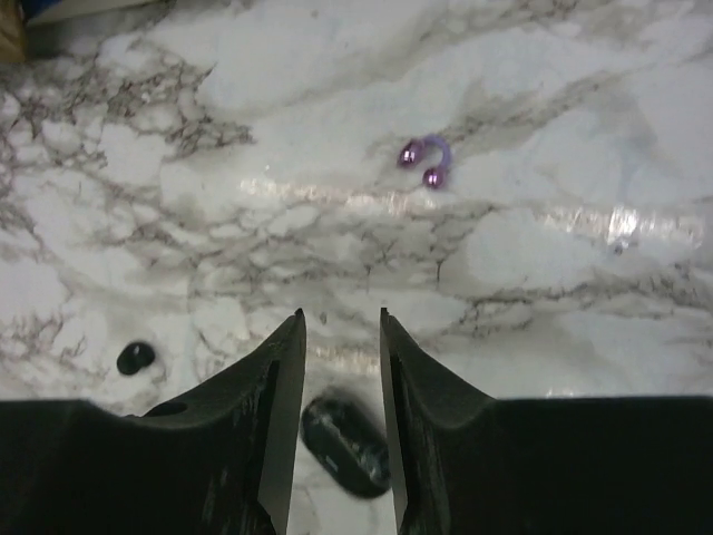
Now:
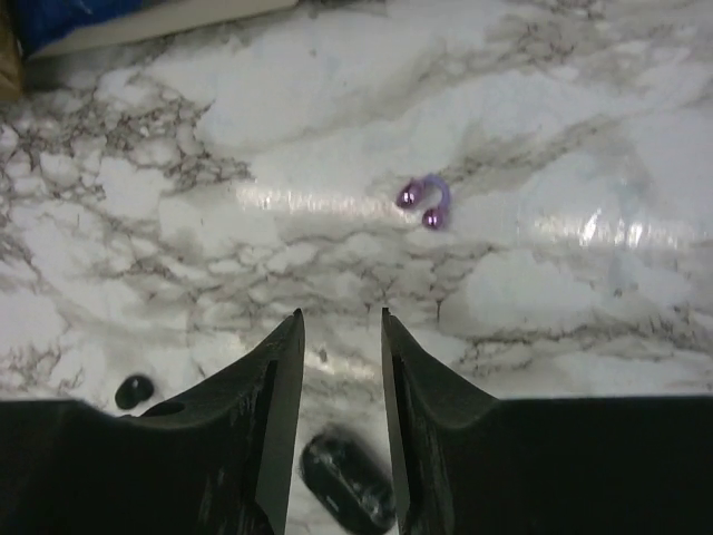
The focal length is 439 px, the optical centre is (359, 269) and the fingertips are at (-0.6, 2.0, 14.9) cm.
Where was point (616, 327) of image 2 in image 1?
[616, 285]
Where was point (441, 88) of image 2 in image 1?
[443, 47]
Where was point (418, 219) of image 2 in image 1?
[419, 179]
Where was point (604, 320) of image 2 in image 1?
[604, 278]
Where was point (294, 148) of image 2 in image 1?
[295, 111]
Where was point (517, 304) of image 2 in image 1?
[517, 264]
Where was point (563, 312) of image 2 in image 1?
[563, 271]
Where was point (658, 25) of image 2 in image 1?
out of view
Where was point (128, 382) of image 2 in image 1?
[130, 349]
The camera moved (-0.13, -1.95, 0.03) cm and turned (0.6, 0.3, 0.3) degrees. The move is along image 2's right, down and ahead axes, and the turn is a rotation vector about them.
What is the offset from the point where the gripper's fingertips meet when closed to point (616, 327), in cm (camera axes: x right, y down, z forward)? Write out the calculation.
In image 1: (616, 285)
Lens distortion: small
Without the rotation = (616, 285) rotated by (-0.6, -0.3, -0.3) degrees = (613, 288)
Disparity in y = 288 - 327 = -39 px
Pixels from centre = 288 - 269 = 19 px
Depth = (focal length * move down - pixels from centre * move ahead) / disparity = (439 * (-1.95) - 19 * 0.03) / (-39) = (-856.05 - 0.57) / (-39) = -856.62 / (-39) = 22.0 cm
Right of the camera = (x - centre x) * depth / focal length = (616 - 359) * 22.0 / 439 = 12.9 cm
Down from the camera = (y - centre y) * depth / focal length = (327 - 269) * 22.0 / 439 = 2.9 cm
From the fingertips = (right, down, depth) - fingertips = (12.9, 2.9, 22.0) - (-0.6, 2.0, 14.9) = (13.5, 0.9, 7.1) cm
If I closed now, would that point be between the fingertips? no
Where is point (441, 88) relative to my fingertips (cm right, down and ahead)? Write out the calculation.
In image 1: (443, 47)
Lens distortion: small
Without the rotation = (443, 47) rotated by (-0.6, -0.3, -0.3) degrees = (439, 53)
Disparity in y = 53 - 88 = -35 px
Pixels from centre = 53 - 269 = -216 px
Depth = (focal length * move down - pixels from centre * move ahead) / disparity = (439 * (-1.95) - (-216) * 0.03) / (-35) = (-856.05 - (-6.48)) / (-35) = -849.57 / (-35) = 24.3 cm
Right of the camera = (x - centre x) * depth / focal length = (441 - 359) * 24.3 / 439 = 4.5 cm
Down from the camera = (y - centre y) * depth / focal length = (88 - 269) * 24.3 / 439 = -10.0 cm
From the fingertips = (right, down, depth) - fingertips = (4.5, -10.0, 24.3) - (-0.6, 2.0, 14.9) = (5.1, -12.0, 9.4) cm
If I closed now, would that point be between the fingertips? no
